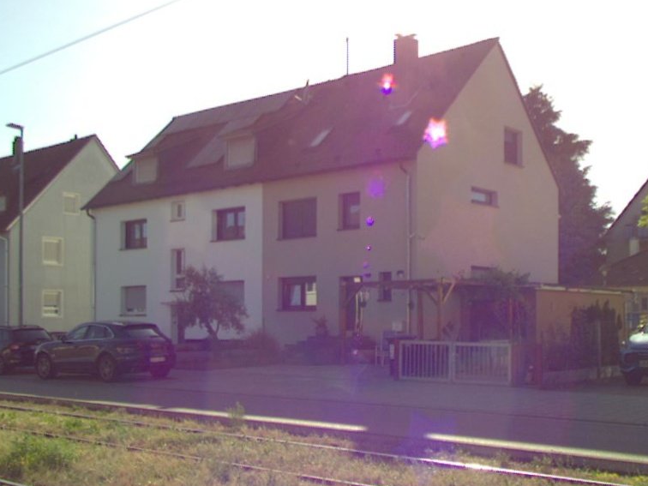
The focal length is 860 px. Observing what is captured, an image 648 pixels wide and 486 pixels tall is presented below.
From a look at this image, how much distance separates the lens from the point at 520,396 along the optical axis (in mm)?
16146

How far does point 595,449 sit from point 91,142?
43757 millimetres

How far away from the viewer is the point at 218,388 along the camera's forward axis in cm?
1961

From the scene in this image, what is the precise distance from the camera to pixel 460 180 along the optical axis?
2963 cm

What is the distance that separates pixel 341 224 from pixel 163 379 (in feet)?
30.9

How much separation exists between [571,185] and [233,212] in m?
27.5

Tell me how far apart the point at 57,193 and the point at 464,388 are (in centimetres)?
3488

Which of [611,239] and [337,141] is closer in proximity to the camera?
[337,141]

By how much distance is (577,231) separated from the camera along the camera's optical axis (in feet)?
172

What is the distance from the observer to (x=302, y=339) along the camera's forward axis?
3067 cm

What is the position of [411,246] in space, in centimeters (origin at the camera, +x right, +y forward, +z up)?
(284, 2756, -13)

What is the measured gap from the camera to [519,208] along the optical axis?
3250cm

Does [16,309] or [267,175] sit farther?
[16,309]

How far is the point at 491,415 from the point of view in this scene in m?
13.6

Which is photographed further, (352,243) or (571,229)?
(571,229)

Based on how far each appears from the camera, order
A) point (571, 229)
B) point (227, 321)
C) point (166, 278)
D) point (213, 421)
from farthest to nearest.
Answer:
point (571, 229), point (166, 278), point (227, 321), point (213, 421)

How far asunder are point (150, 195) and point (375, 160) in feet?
40.9

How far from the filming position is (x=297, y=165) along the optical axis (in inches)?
1231

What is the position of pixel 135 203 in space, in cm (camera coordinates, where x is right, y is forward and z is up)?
(-824, 3789, 166)

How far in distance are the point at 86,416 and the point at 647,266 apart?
38465 millimetres

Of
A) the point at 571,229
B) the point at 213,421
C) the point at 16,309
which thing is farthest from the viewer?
the point at 571,229

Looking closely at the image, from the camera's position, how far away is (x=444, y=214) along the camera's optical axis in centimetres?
2880

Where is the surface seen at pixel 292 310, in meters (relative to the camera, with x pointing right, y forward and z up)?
(-1.12, 30.99, -2.41)
